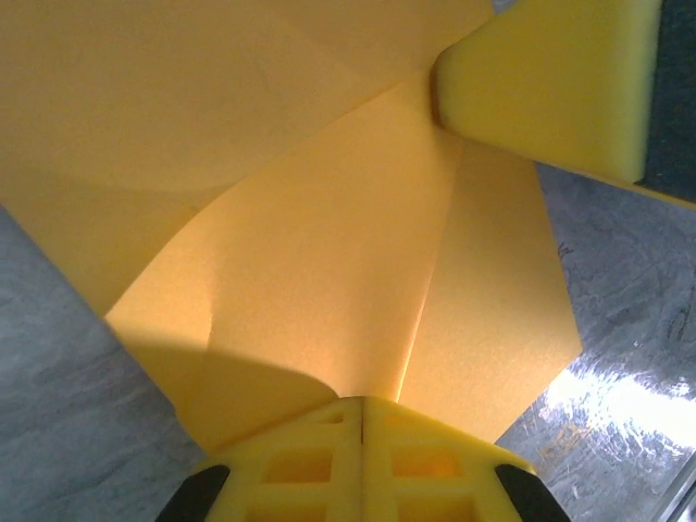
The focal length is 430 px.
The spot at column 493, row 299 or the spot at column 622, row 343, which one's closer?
the spot at column 493, row 299
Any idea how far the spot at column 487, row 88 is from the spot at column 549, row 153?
approx. 0.7 in
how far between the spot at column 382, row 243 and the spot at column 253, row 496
approx. 2.0 in
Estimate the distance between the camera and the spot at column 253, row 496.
approx. 2.3 in
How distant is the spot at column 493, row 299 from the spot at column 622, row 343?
approx. 2.9 in
